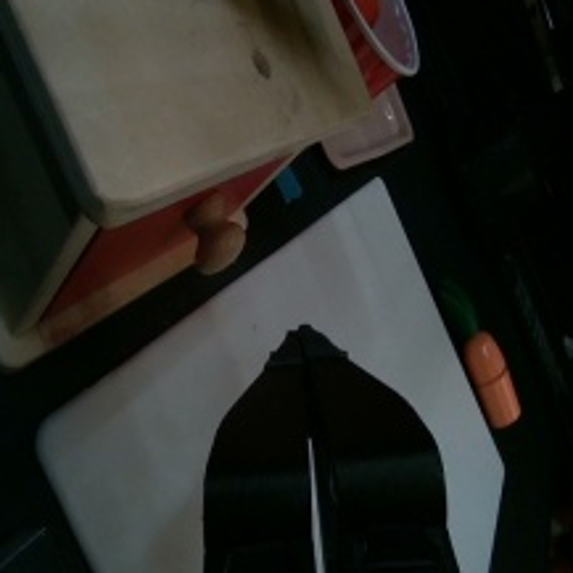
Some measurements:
- Next, the distance between the surface at (220, 378) and the drawer knob at (217, 231). [centimetres]
- 7.8 cm
- Ranking the drawer knob at (217, 231) and the surface at (77, 106) by distance from the camera, which comes out farther?
- The drawer knob at (217, 231) lies farther out.
- What distance is the surface at (17, 281) from the camera at? [centimetres]
- I'd say 13.7 cm.
- What distance is the surface at (273, 72) from the camera at? [centimetres]
- The surface at (273, 72) sits about 13.9 cm away.
